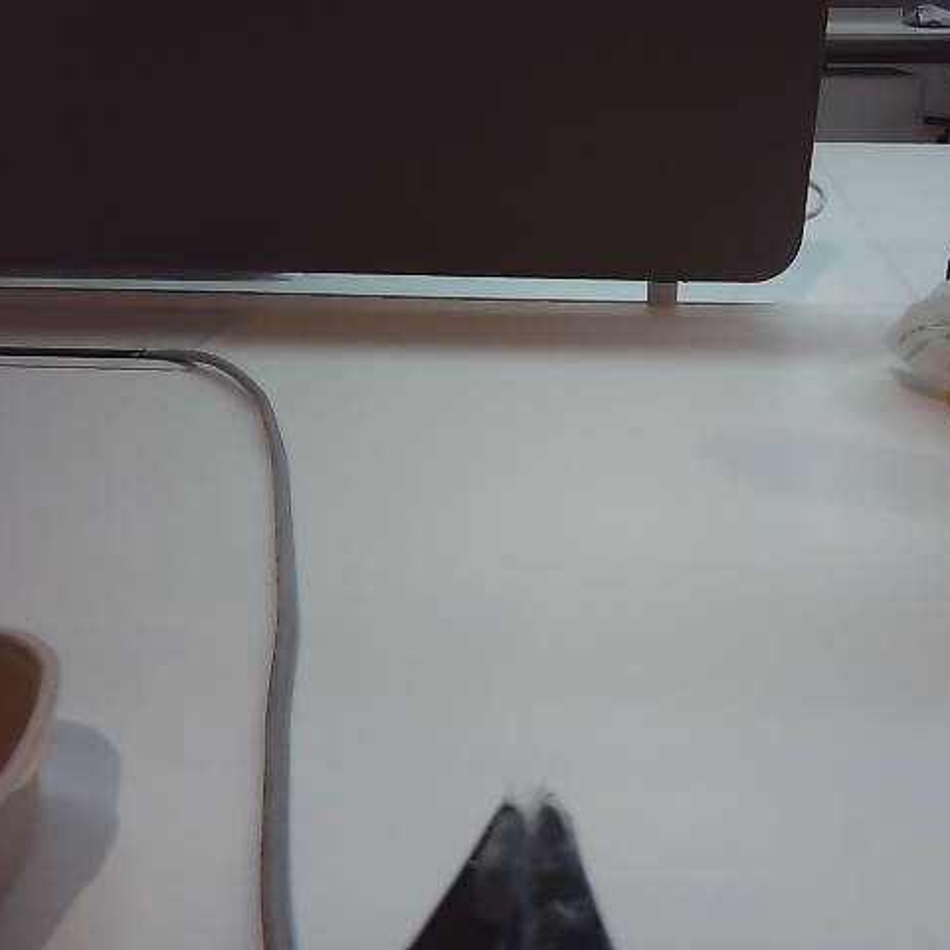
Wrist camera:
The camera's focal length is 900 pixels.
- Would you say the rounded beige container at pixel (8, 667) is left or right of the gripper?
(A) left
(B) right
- (A)
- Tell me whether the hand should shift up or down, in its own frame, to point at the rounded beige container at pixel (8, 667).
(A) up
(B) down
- (B)
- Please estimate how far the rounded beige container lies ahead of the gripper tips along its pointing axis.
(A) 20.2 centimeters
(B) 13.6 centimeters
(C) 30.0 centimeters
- (B)
